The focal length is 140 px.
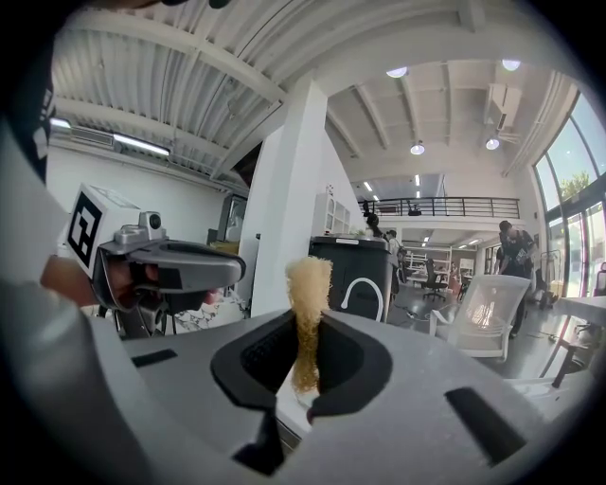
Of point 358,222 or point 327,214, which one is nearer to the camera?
point 327,214

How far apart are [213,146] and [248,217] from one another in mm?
1775

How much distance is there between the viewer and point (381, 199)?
617.5cm

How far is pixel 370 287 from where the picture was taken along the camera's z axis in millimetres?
756

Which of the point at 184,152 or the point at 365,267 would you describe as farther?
the point at 184,152

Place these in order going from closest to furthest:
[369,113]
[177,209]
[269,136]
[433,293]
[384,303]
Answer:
[384,303] < [269,136] < [177,209] < [433,293] < [369,113]

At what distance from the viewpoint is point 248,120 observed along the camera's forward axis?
5.276 feet

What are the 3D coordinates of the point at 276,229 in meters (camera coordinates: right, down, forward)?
(-0.163, -0.040, 0.768)

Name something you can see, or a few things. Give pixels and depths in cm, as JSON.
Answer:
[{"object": "sponge", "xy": [311, 279], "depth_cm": 9.1}]

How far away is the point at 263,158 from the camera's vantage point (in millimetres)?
1696

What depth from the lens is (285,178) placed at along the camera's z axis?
795 millimetres

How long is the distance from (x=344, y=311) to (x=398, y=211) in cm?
623.8

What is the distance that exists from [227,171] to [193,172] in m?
1.06

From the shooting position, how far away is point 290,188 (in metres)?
0.77

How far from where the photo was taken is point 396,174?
4.85 metres

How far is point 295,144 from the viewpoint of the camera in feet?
2.61

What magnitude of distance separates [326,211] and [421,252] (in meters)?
5.02

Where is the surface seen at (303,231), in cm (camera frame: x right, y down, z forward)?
(-1.9, -3.3, 86.1)
